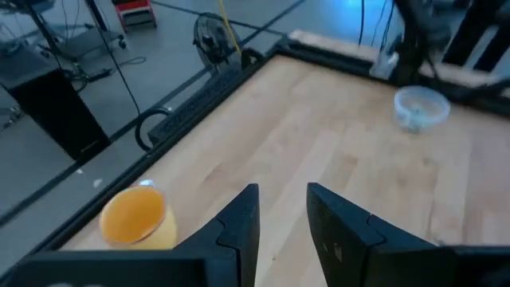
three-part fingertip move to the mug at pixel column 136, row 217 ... 17.9 centimeters to the left / 16.0 centimeters down / 20.6 centimeters forward
